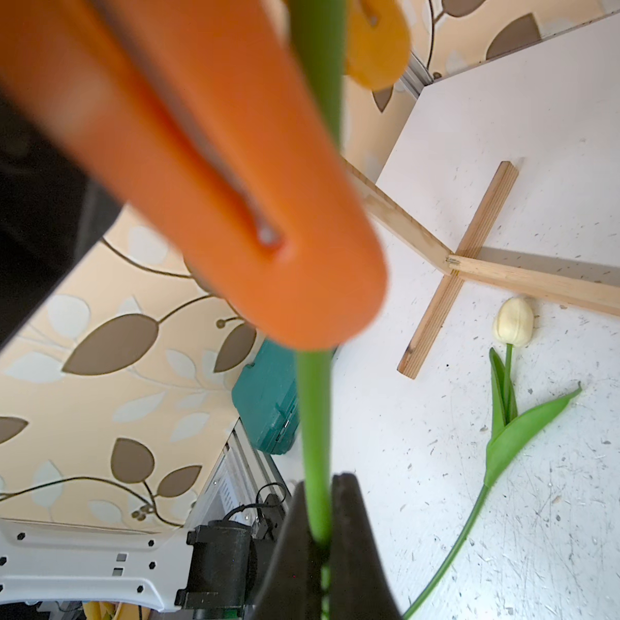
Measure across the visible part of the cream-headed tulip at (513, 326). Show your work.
Real size ~ 4.2 cm
Edge pixels: (510, 344), (519, 297)
Size in pixels = sqrt((519 - 510)**2 + (344 - 297)**2) = 48 px
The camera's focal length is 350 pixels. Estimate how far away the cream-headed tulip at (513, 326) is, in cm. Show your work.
Depth = focal length * real size / size in pixels = 350 * 4.2 / 48 = 30.6 cm
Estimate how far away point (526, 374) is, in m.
0.324
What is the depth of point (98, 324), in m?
0.558
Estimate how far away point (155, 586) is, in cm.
34.4
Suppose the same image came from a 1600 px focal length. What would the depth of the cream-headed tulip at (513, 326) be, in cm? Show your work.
Depth = focal length * real size / size in pixels = 1600 * 4.2 / 48 = 140.0 cm
